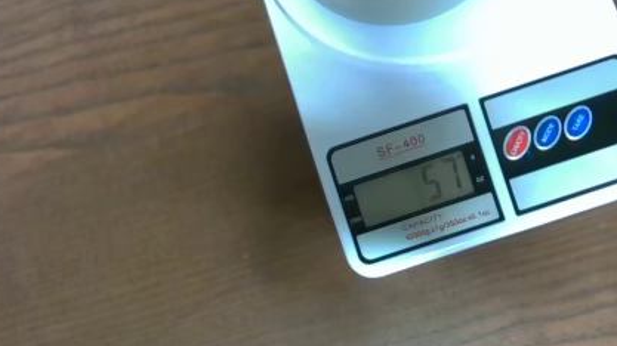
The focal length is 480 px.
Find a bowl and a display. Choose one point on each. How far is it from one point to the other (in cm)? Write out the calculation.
Bowl: at (389, 3), depth ≈ 17.3 cm
Display: at (425, 185), depth ≈ 21.7 cm
Offset in the image plane ≈ 6.4 cm
Depth offset = 21.7 - 17.3 = 4.4 cm
Straight-line distance = √(offset in the image plane² + depth offset²) = √(6.4² + 4.4²) = 7.8 cm
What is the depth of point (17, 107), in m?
0.255
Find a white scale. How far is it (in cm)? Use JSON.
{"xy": [478, 111], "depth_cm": 21.6}
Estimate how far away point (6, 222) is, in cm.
24.8
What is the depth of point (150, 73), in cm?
25.2
